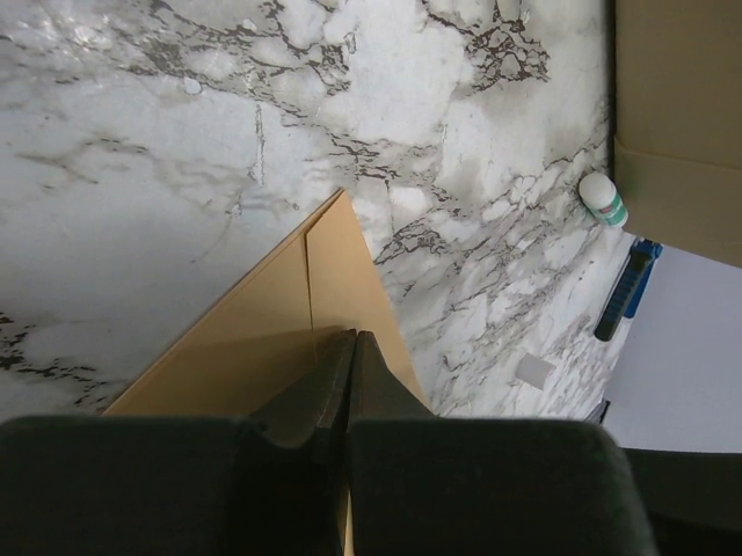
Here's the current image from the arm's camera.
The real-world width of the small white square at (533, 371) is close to 20 mm.
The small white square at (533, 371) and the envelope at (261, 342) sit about 241 mm from each other.
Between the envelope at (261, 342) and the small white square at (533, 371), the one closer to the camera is the envelope.
